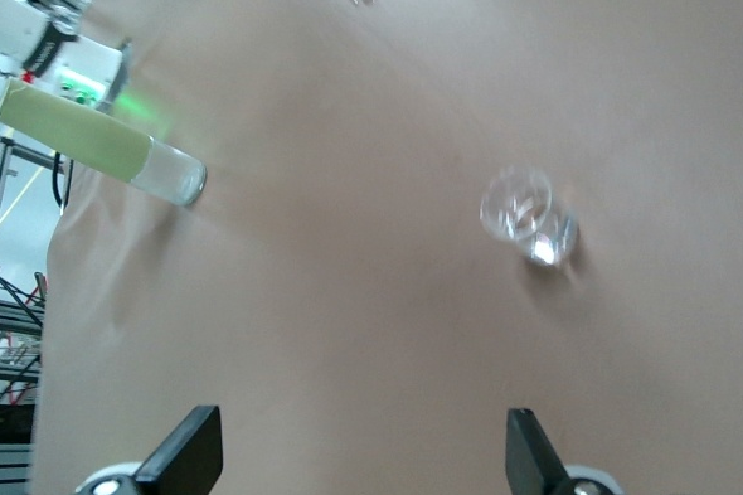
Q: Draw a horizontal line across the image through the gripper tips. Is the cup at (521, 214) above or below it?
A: In the image, the cup at (521, 214) is above the gripper tips.
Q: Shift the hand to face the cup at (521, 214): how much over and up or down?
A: Roughly 4.1 inches to the right and 2.2 inches up.
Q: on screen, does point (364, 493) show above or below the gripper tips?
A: Point (364, 493) appears below the gripper tips in the picture.
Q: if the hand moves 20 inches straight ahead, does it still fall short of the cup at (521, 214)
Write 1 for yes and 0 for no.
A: 0
